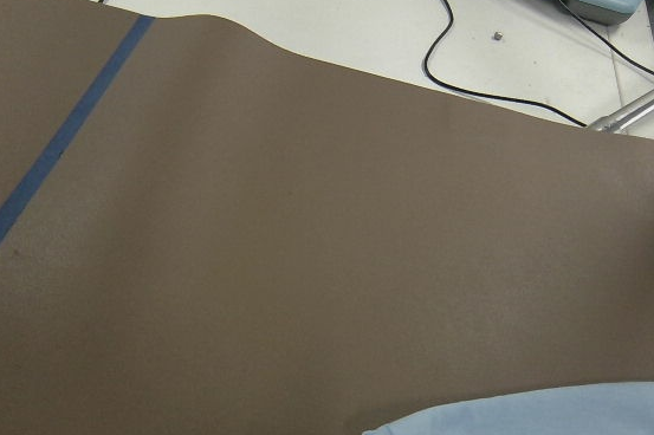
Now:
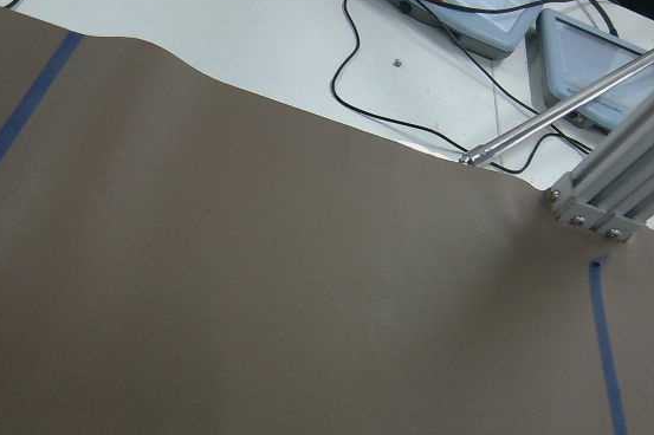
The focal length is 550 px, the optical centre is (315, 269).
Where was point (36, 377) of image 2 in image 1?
[96, 383]
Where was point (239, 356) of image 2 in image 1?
[329, 359]
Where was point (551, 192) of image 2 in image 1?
out of view
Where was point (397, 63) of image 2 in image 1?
[498, 36]
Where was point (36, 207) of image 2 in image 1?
[101, 195]
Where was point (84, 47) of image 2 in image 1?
[155, 29]
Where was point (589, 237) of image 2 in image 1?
out of view
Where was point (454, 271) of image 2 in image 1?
[591, 255]
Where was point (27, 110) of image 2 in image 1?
[96, 95]
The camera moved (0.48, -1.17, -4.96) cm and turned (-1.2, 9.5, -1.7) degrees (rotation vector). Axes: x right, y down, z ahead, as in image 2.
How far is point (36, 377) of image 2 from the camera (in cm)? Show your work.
Match in image 1: (96, 383)
Lens distortion: small
With the camera's turn undone = (96, 383) rotated by (1.2, -9.5, 1.7) degrees = (-21, 372)
Disparity in x = -21 − 36 = -57 px
Pixels from centre = -21 − 315 = -336 px
Depth = (focal length × move right − pixels from centre × move ahead) ÷ disparity = (550 × 0.48 − (-336) × (-4.96)) ÷ (-57) = (264 − 1666.56) ÷ (-57) = -1402.56 ÷ (-57) = 24.6 cm
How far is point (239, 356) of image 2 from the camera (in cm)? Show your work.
Match in image 1: (329, 359)
Lens distortion: small
With the camera's turn undone = (329, 359) rotated by (1.2, -9.5, 1.7) degrees = (235, 347)
Disparity in y = 347 − 356 = -9 px, too small to triangulate
Depth by eye ≈ 28.5 cm
